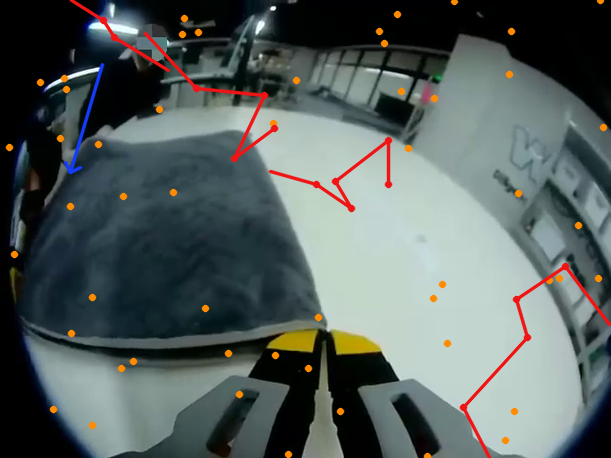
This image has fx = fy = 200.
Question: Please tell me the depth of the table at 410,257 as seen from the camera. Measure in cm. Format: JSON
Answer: {"answer_cm": 20.7}

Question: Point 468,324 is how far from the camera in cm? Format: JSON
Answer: {"answer_cm": 15.6}

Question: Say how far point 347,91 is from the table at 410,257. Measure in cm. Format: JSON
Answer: {"answer_cm": 527.4}

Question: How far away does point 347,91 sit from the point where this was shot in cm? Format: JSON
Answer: {"answer_cm": 400.5}

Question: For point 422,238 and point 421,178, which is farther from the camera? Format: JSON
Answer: {"answer": "point 421,178"}

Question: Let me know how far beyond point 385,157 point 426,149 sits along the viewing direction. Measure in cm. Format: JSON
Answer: {"answer_cm": 165.9}

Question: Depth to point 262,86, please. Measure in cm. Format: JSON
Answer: {"answer_cm": 356.7}

